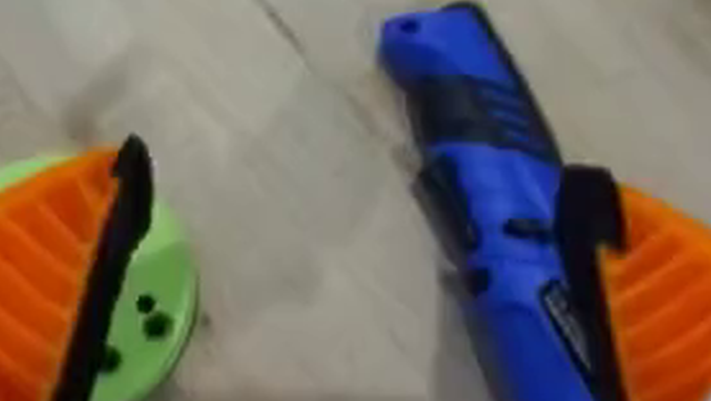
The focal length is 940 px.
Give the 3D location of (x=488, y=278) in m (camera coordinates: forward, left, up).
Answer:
(0.332, -0.046, -0.027)

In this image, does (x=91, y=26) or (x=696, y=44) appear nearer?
(x=91, y=26)

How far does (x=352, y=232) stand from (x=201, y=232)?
0.06 m

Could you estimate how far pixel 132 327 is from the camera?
311 mm

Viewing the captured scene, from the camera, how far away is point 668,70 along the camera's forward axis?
39.9 centimetres

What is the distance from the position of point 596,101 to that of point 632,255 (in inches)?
8.68

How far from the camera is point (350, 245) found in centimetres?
35.3

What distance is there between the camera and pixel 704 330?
16.6cm

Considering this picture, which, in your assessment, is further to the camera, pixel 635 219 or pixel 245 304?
pixel 245 304

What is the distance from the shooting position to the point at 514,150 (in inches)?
13.28

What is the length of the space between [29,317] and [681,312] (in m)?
0.11

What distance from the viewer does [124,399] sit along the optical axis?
0.31 meters

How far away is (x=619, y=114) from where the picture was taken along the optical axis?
0.39 m

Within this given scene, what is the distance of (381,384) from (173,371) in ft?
0.25

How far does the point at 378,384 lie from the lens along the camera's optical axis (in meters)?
0.35

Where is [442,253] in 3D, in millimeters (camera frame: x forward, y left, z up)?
(362, -33, -20)

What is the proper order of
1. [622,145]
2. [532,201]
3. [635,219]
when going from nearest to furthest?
[635,219] < [532,201] < [622,145]

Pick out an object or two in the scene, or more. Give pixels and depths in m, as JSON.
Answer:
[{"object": "screwdriver", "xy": [491, 199], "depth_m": 0.334}]
